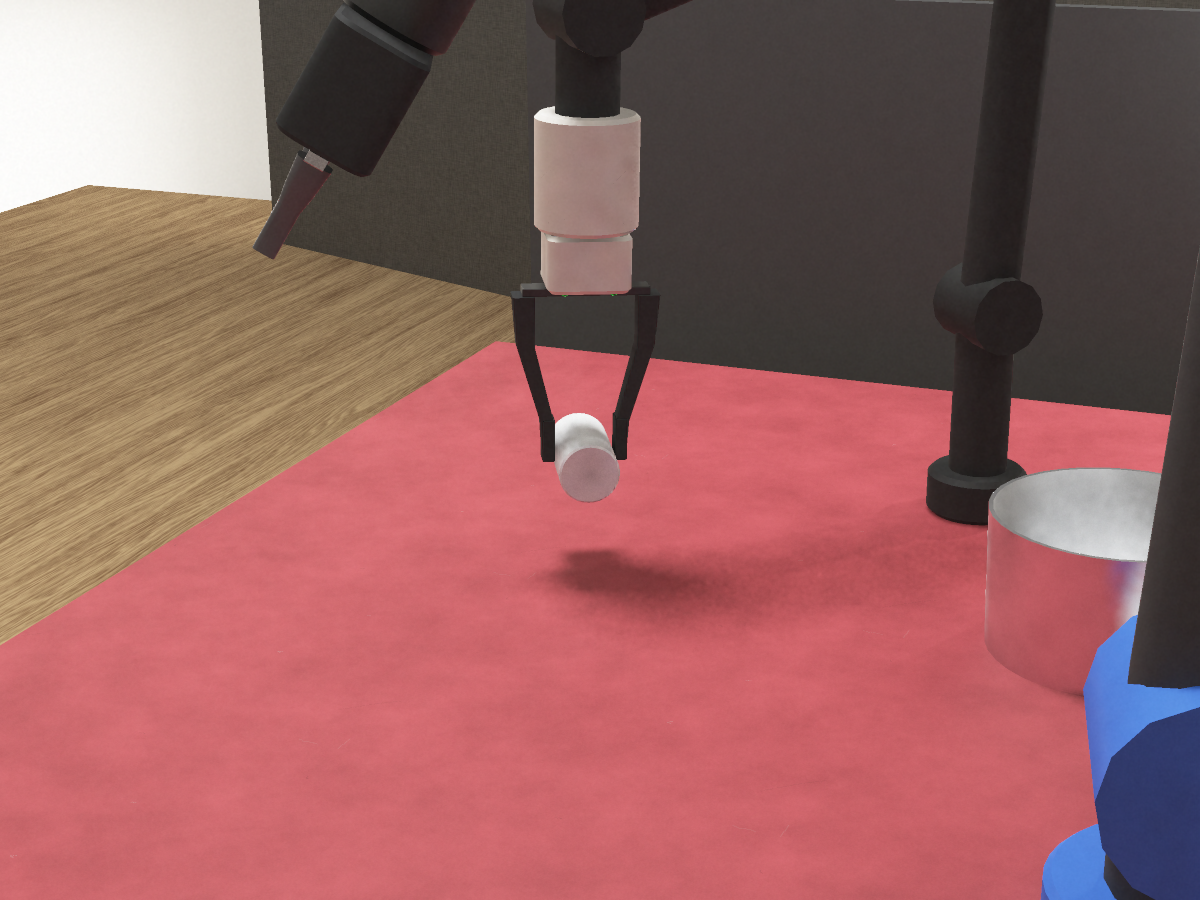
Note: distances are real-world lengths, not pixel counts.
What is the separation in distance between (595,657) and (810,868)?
0.934ft

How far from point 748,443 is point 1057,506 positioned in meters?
0.39

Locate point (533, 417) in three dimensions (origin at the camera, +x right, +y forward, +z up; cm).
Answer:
(-6.0, 175.2, 2.9)

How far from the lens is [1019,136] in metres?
1.41

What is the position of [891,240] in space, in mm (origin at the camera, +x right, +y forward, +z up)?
(286, 1913, 206)

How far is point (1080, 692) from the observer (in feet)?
4.01

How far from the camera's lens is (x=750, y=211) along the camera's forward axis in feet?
6.43

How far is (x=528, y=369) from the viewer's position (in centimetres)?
136.4

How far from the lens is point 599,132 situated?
4.225 feet

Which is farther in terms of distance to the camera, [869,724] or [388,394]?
[388,394]

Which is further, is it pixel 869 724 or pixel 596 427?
pixel 596 427

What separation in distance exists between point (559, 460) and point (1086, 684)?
1.590 feet

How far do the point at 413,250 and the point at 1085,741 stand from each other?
4812 millimetres

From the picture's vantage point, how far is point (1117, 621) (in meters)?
1.20

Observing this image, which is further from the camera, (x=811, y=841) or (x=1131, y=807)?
(x=811, y=841)

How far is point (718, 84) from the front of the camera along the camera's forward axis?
193.1cm

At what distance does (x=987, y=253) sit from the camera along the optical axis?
144.2cm

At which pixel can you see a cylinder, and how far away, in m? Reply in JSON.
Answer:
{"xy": [585, 458], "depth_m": 1.359}
